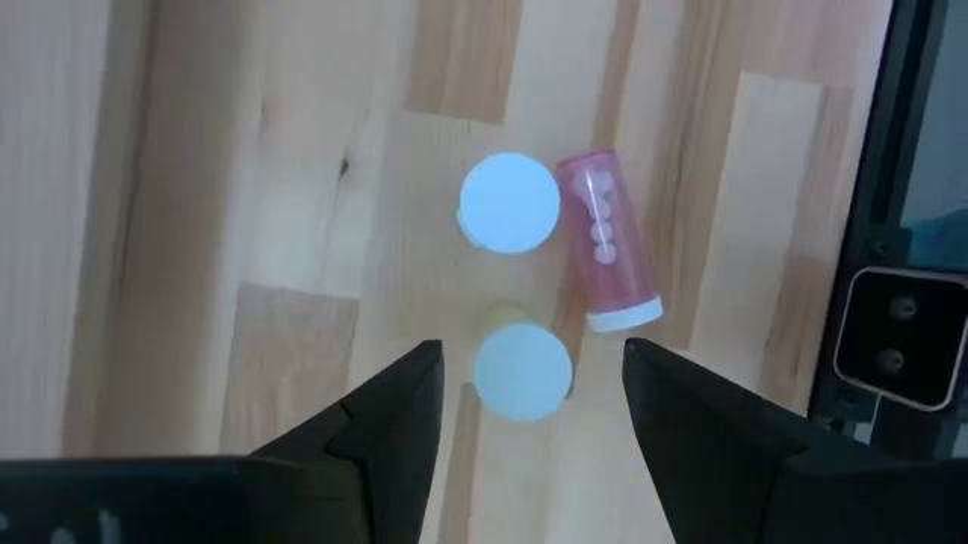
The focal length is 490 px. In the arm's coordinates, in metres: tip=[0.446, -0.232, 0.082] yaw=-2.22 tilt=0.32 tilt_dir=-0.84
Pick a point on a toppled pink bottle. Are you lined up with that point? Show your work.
Toppled pink bottle: at (608, 250)
Spot straight below the gripper: (523, 347)
Gap right in the picture ≈ 0.038 m
Gap up in the picture ≈ 0.026 m
Picture right, in the arm's axes = (cos(yaw), sin(yaw)) = (cos(-2.22), sin(-2.22)) = (-0.605, -0.797)
Picture up, in the arm's axes = (-sin(yaw), cos(yaw)) = (0.797, -0.605)
Move = gap right × picture right + gap up × picture up = 0.038 × (-0.605, -0.797) + 0.026 × (0.797, -0.605) = (-0.002, -0.046) m
Target = tip + move = (0.446, -0.232) + (-0.002, -0.046) = (0.444, -0.278) m
Length of the move = √((-0.002)² + (-0.046)²) = 0.046 m
Lined up (within 0.02 m)? 0.046 ≥ 0.02, so no
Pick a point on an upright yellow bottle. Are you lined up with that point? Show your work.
Upright yellow bottle: at (522, 370)
Spot straight below the gripper: (523, 347)
Gap right in the picture ≈ 0.000 m
Gap up in the picture ≈ -0.006 m
Picture right, in the arm's axes = (cos(yaw), sin(yaw)) = (cos(-2.22), sin(-2.22)) = (-0.605, -0.797)
Picture up, in the arm's axes = (-sin(yaw), cos(yaw)) = (0.797, -0.605)
Move = gap right × picture right + gap up × picture up = 0.000 × (-0.605, -0.797) + (-0.006) × (0.797, -0.605) = (-0.005, 0.004) m
Target = tip + move = (0.446, -0.232) + (-0.005, 0.004) = (0.441, -0.228) m
Length of the move = √((-0.005)² + 0.004²) = 0.006 m
Lined up (within 0.02 m)? 0.006 < 0.02, so yes
